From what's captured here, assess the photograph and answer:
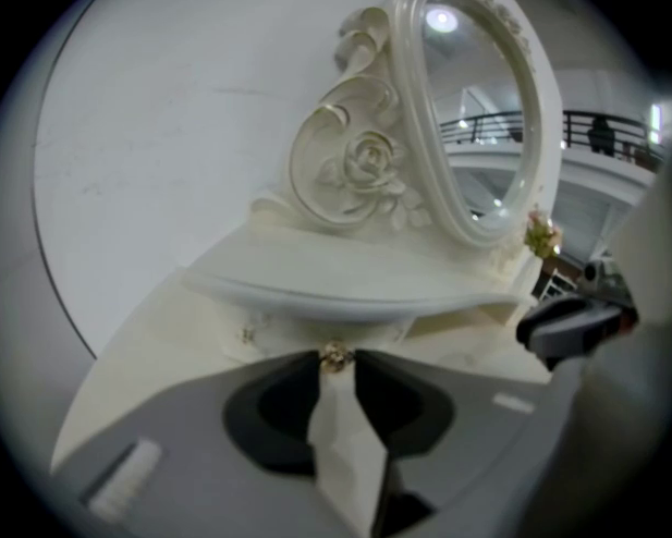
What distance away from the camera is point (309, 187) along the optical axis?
16.4 centimetres

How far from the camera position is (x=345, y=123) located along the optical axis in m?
0.14

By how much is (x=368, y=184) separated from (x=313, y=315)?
0.501ft

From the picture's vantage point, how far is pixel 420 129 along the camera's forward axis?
0.15 metres

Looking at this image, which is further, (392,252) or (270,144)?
(392,252)

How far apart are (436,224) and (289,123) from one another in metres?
0.25

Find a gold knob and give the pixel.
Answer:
(336, 356)

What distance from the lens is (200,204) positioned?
168 mm

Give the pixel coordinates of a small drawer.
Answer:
(270, 330)

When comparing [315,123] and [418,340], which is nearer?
[315,123]

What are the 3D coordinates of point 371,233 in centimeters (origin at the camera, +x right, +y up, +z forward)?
(4.8, 4.7, 21.4)

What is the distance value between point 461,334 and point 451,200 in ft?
0.73

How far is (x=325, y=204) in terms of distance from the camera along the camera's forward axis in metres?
0.18

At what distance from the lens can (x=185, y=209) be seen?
165mm

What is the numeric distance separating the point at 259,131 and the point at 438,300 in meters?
0.26

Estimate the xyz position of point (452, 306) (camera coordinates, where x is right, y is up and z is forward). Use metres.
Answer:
(0.103, -0.033, 0.126)

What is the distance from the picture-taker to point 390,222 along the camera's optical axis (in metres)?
0.21

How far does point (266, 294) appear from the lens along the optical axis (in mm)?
76

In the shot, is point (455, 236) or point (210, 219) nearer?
point (210, 219)
